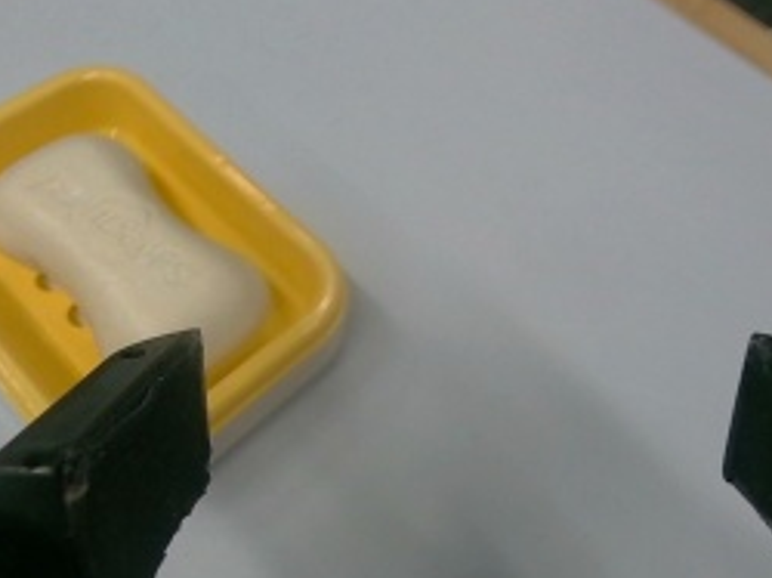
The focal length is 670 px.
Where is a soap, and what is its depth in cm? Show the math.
Location: (125, 255)
Endpoints: (77, 308), (169, 208)
Span in the image = √((169 - 77)² + (308 - 208)²) = 136 px
True span ≈ 3.8 cm
Distance from the camera = focal length · true span / span in the image = 670 · 3.8 / 136 = 18.7 cm
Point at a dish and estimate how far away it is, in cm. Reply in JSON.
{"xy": [319, 301], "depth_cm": 19.3}
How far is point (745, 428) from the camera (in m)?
0.091
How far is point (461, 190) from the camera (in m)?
0.263
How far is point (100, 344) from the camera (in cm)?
18.5
